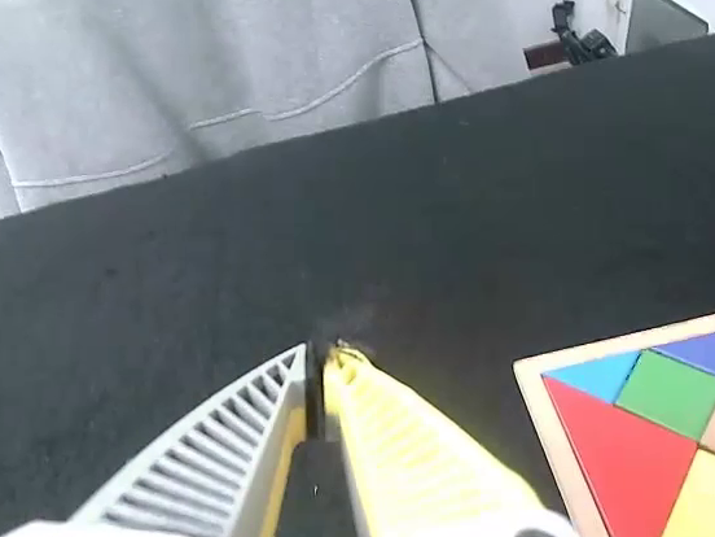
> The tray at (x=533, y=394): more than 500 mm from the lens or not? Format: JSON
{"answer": false}
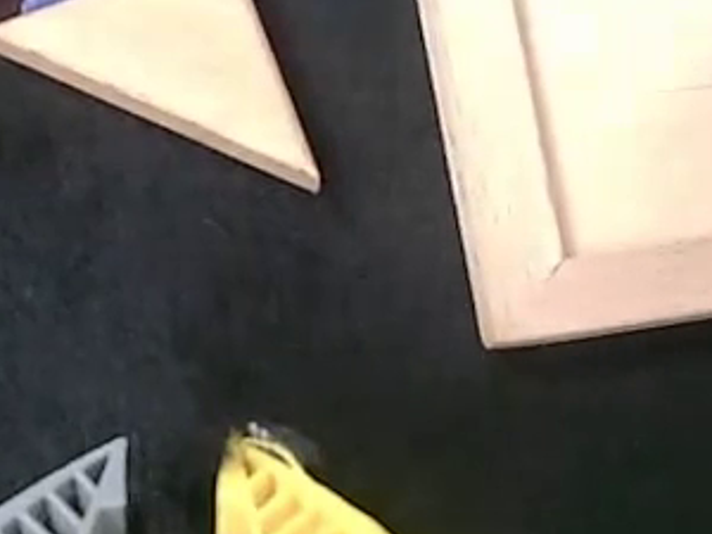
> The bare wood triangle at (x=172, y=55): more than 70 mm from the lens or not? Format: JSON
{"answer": true}
